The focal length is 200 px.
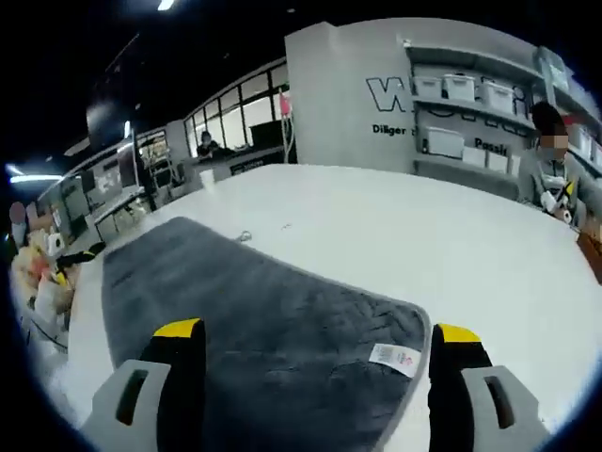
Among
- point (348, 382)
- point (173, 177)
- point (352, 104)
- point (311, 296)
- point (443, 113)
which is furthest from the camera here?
point (173, 177)

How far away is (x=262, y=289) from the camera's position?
256 mm

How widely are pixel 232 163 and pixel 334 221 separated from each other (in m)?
2.19

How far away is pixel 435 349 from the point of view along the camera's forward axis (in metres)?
0.08

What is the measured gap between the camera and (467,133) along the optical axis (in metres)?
1.49

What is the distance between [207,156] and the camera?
8.800ft

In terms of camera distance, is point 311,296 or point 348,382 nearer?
point 348,382

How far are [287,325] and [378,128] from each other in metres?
2.54

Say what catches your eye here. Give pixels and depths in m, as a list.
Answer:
- white label (395, 358): 0.154 m
- towel (245, 311): 0.222 m

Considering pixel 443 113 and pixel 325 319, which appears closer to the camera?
pixel 325 319

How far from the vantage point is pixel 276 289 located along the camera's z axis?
0.25m

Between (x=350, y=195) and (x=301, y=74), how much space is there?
8.681 feet

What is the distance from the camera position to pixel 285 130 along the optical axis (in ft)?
8.26

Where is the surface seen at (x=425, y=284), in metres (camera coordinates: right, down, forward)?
(0.155, 0.068, 0.236)

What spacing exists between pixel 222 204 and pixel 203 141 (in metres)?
3.12

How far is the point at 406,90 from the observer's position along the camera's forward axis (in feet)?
5.46

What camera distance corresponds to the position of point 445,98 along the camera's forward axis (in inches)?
47.24

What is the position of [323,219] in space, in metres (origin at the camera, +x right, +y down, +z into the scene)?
(0.023, -0.034, 0.433)
